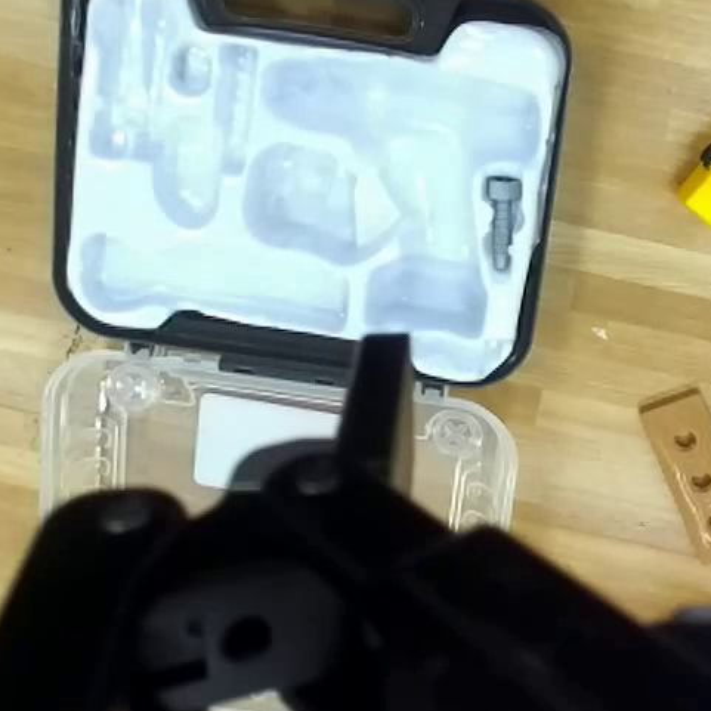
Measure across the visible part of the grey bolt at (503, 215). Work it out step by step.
Real size ≈ 5.4 cm
Edge pixels: (503, 178), (503, 271)
Size in pixels = 271 - 178 = 93 px
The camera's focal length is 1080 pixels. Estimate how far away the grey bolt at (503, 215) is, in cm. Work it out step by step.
Depth = focal length · real size / size in pixels = 1080 · 5.4 / 93 = 62.7 cm
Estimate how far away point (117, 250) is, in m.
0.637
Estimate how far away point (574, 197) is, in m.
0.652
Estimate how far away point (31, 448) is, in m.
0.723
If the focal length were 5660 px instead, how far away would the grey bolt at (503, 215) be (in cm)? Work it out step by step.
Depth = focal length · real size / size in pixels = 5660 · 5.4 / 93 = 328.6 cm
